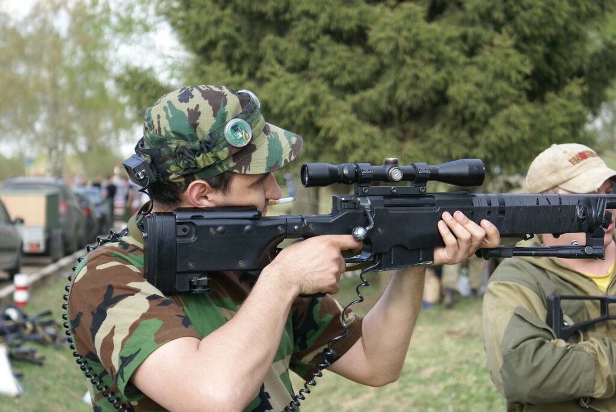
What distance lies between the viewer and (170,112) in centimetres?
220

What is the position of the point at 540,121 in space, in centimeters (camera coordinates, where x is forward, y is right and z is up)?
(934, 344, 125)

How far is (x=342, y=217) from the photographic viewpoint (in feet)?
7.96

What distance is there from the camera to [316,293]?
2199 millimetres

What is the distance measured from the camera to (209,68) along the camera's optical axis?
1027cm

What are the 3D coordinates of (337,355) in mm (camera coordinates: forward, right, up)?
(2670, 124, -634)

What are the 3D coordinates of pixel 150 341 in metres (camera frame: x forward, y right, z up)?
(1.88, -0.47, -0.40)

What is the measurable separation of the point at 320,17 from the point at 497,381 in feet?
25.4

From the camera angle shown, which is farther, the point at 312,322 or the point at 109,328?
the point at 312,322

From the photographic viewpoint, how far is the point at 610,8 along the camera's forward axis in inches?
377

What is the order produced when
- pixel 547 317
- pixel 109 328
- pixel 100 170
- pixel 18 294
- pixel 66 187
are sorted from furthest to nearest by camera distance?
pixel 100 170, pixel 66 187, pixel 18 294, pixel 547 317, pixel 109 328

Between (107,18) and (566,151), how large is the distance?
20.4 metres

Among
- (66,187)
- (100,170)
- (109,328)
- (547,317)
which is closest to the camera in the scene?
(109,328)

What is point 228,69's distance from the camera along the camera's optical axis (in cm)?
1043

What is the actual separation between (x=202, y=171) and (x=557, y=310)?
200 cm

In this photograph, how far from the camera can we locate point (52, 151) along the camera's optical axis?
44094 millimetres

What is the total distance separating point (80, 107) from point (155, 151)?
42.7 meters

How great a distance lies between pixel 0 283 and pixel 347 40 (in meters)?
7.98

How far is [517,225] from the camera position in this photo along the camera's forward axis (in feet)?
9.00

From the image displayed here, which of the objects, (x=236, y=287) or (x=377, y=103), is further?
(x=377, y=103)

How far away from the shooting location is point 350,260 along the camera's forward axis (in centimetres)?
245

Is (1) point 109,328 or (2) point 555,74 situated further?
(2) point 555,74

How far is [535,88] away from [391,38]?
2.65 meters
